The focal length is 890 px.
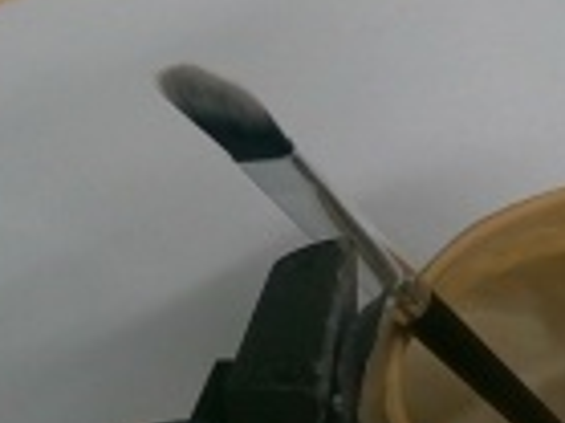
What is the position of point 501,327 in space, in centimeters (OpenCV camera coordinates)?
(5.3, 2.8, 20.6)

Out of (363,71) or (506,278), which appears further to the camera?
(363,71)

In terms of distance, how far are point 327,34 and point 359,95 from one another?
21mm

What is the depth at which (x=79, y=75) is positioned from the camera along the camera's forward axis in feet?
0.81

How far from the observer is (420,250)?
234mm

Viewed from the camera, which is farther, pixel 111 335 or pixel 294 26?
pixel 294 26

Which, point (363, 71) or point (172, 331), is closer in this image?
point (172, 331)

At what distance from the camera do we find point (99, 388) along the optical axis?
0.21 meters

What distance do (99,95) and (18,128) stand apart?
0.02 meters

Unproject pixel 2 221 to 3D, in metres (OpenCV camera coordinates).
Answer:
(-0.068, 0.003, 0.230)

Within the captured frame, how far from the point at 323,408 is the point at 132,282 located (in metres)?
0.15

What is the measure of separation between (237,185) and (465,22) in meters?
0.09

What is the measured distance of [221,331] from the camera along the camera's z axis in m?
0.22

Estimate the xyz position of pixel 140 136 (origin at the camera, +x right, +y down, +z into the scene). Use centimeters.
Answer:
(-3.6, -2.0, 24.2)

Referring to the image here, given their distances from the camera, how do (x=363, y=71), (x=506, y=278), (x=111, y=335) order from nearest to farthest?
(x=506, y=278) → (x=111, y=335) → (x=363, y=71)

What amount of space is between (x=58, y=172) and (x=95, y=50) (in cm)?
3.7

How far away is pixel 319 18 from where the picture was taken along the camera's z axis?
261mm

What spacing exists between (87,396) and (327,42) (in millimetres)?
118

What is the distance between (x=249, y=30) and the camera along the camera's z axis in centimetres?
25.8

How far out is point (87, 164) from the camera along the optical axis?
9.35 inches

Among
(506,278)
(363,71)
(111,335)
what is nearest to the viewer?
(506,278)

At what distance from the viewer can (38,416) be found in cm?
21.2

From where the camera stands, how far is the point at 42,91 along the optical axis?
24.5 centimetres
